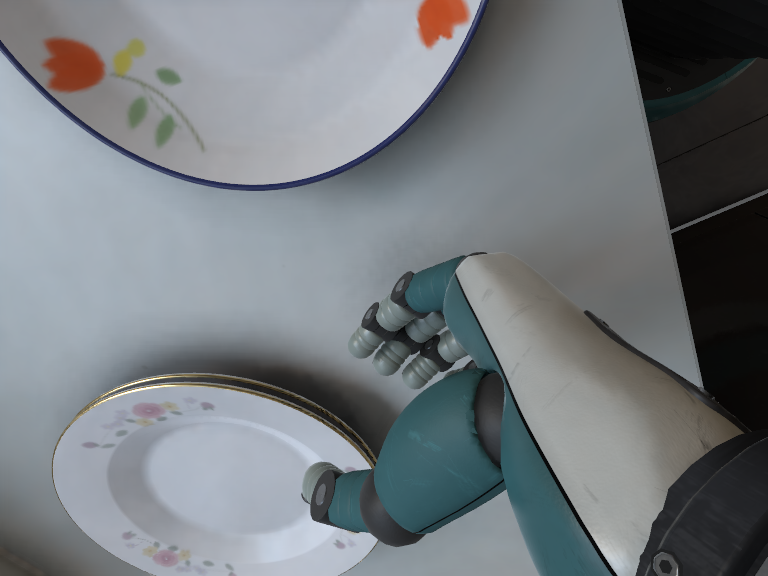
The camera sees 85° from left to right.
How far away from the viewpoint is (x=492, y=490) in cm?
9.7

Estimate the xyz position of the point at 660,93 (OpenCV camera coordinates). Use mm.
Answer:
(458, -322, 695)

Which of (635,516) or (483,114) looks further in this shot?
(483,114)

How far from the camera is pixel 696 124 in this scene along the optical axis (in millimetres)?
952

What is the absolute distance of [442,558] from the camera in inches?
15.15

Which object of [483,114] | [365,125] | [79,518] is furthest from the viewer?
[79,518]

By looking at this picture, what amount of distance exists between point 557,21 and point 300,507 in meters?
0.349

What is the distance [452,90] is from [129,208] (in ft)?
0.585

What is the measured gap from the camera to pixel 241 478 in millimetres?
309

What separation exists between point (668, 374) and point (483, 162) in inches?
6.09

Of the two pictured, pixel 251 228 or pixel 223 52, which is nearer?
pixel 223 52

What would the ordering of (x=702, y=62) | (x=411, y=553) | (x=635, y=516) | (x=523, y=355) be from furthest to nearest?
(x=702, y=62), (x=411, y=553), (x=523, y=355), (x=635, y=516)

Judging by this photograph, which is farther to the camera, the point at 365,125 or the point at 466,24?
the point at 365,125

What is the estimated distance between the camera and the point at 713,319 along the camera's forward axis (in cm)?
73.2

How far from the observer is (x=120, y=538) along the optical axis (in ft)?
1.049

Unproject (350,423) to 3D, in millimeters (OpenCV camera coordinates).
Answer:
(-24, 98, 302)

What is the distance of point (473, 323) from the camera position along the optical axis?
11.5 centimetres

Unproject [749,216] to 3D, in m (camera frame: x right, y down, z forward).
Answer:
(0.773, -0.151, 0.889)

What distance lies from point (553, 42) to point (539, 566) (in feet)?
0.657

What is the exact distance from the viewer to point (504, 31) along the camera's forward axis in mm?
185

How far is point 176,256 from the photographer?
0.784ft

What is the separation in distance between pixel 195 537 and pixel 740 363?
77.0 centimetres

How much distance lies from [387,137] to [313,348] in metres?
0.147
